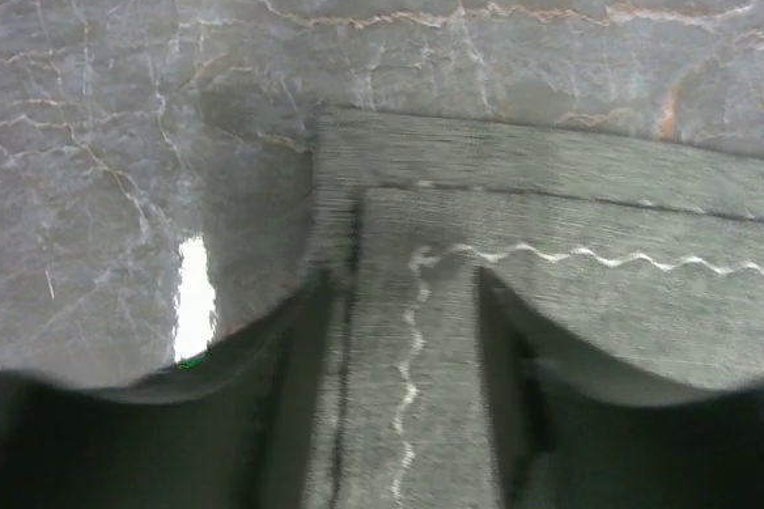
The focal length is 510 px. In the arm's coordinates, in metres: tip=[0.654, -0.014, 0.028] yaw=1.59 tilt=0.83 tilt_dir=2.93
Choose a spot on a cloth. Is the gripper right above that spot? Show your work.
Cloth: pixel (671, 254)
Where the gripper would land: (396, 277)
Error right in the image ≈ 0.100 m
Error up in the image ≈ 0.003 m
Image right, in the arm's axes = (cos(yaw), sin(yaw)) = (cos(1.59), sin(1.59)) = (-0.019, 1.000)
Image up, in the arm's axes = (-sin(yaw), cos(yaw)) = (-1.000, -0.019)
Move = error right × image right + error up × image up = 0.100 × (-0.019, 1.000) + 0.003 × (-1.000, -0.019) = (-0.005, 0.100) m
Target = tip + move = (0.654, -0.014) + (-0.005, 0.100) = (0.649, 0.086) m
Distance to move = √((-0.005)² + 0.100²) = 0.100 m
Lined up (within 0.02 m)? 0.100 ≥ 0.02, so no
